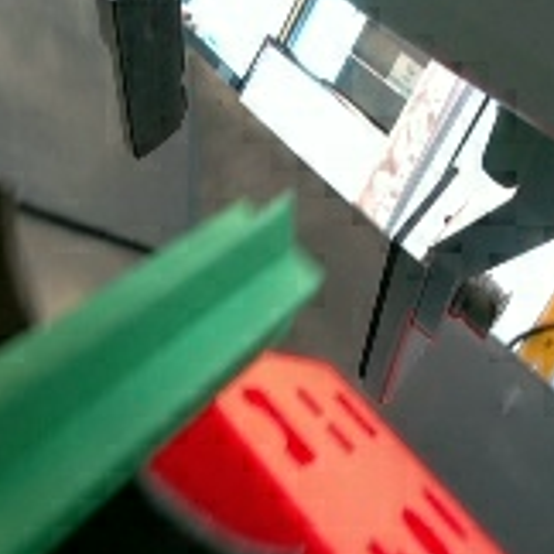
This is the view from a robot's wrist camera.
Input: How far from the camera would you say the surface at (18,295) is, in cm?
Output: 14.9
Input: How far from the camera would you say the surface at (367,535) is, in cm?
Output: 23.1
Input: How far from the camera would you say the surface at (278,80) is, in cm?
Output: 266.3
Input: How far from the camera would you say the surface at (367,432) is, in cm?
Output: 36.7
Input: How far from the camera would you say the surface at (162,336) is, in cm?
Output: 12.6
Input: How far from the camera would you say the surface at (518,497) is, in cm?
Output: 48.5
